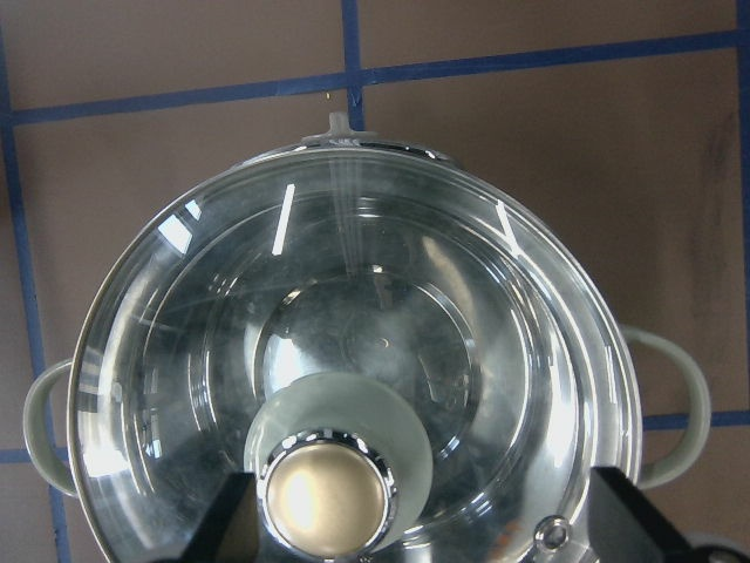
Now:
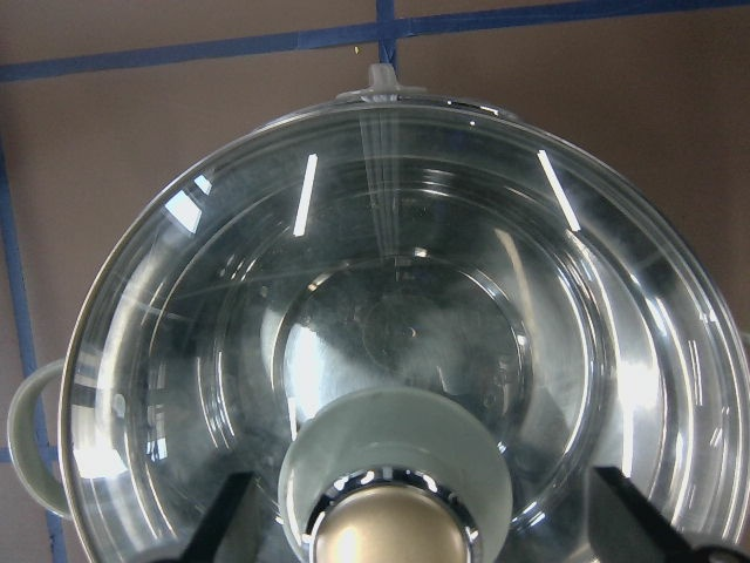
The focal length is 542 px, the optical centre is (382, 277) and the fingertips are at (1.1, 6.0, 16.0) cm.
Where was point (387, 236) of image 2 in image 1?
[352, 255]
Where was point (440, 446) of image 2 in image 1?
[373, 418]
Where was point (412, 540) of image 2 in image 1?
[342, 486]
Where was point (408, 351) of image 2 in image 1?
[372, 356]
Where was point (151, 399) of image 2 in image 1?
[146, 403]
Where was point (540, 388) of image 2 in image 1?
[488, 390]
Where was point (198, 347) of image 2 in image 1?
[188, 355]
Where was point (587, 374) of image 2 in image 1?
[527, 379]
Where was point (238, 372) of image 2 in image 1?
[224, 379]
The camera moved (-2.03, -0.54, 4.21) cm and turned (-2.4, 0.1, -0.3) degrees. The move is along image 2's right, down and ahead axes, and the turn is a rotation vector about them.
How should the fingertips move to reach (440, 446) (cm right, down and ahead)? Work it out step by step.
Match in image 1: (373, 418)
Lens distortion: small
Without the rotation = (373, 418) rotated by (2.4, -0.1, 0.3) degrees = (371, 394)
Shift in x = 371 - 440 = -69 px
Pixels from centre = 371 - 382 = -11 px
Depth = (focal length · move right - pixels from centre · move ahead) / shift = (542 · (-2.03) - (-11) · 4.21) / (-69) = (-1100.26 - (-46.31)) / (-69) = -1053.95 / (-69) = 15.3 cm
Right of the camera = (x - centre x) · depth / focal length = (440 - 382) · 15.3 / 542 = 1.6 cm
Down from the camera = (y - centre y) · depth / focal length = (446 - 277) · 15.3 / 542 = 4.8 cm
Offset = (right, down, depth) - fingertips = (1.6, 4.8, 15.3) - (1.1, 6.0, 16.0) = (0.5, -1.2, -0.7) cm
Would the fingertips close on that exact spot? maybe
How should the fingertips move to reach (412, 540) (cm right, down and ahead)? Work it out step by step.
Match in image 1: (342, 486)
Lens distortion: small
Without the rotation = (342, 486) rotated by (2.4, -0.1, 0.3) degrees = (341, 460)
Shift in y = 460 - 540 = -80 px
Pixels from centre = 460 - 277 = 183 px
Depth = (focal length · move down - pixels from centre · move ahead) / shift = (542 · (-0.54) - 183 · 4.21) / (-80) = (-292.68 - 770.43) / (-80) = -1063.11 / (-80) = 13.3 cm
Right of the camera = (x - centre x) · depth / focal length = (412 - 382) · 13.3 / 542 = 0.7 cm
Down from the camera = (y - centre y) · depth / focal length = (540 - 277) · 13.3 / 542 = 6.5 cm
Offset = (right, down, depth) - fingertips = (0.7, 6.5, 13.3) - (1.1, 6.0, 16.0) = (-0.4, 0.5, -2.7) cm
Would the fingertips close on that exact spot? maybe
